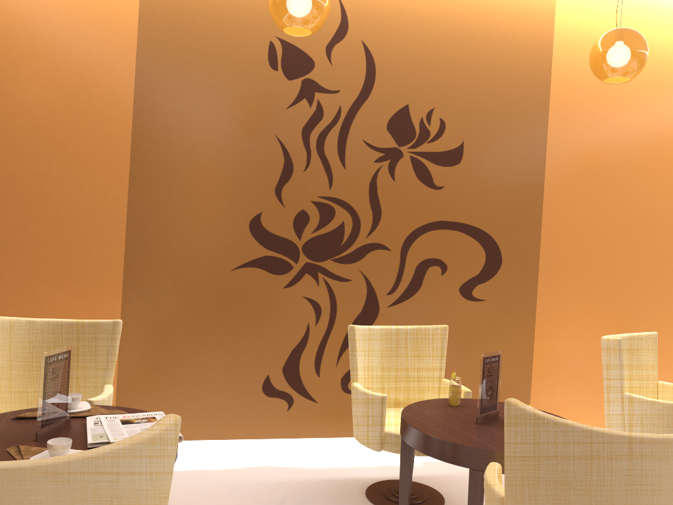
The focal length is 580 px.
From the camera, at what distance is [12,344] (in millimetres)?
3133

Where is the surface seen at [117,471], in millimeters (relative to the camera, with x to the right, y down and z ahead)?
(-499, 499, 1331)

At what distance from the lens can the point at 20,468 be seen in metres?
1.21

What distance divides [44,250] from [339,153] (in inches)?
81.7

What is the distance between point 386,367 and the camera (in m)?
3.82

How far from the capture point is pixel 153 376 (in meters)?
3.92

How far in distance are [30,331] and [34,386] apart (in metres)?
0.31

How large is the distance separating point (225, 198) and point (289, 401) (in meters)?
1.50

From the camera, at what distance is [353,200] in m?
4.23

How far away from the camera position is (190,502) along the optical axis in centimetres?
327

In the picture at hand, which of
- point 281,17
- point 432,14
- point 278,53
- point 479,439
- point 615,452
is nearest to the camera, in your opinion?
point 615,452

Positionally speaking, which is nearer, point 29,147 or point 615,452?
point 615,452

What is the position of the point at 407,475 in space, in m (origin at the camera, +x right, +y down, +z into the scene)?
(0.36, 1.13, 2.95)

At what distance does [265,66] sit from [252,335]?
1.88 m

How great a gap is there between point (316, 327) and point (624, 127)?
9.85 feet

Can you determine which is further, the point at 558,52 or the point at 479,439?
the point at 558,52

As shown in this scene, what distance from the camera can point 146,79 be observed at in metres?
3.87

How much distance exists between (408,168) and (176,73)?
176cm

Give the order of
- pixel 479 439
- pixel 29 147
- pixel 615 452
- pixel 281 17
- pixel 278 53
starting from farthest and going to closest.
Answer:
1. pixel 278 53
2. pixel 29 147
3. pixel 281 17
4. pixel 479 439
5. pixel 615 452

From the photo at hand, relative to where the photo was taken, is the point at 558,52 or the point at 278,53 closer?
the point at 278,53

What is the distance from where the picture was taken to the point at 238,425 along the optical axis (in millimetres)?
4067

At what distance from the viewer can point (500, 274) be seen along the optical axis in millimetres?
4528

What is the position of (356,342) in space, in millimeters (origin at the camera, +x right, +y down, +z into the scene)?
(122, 545, 3542)
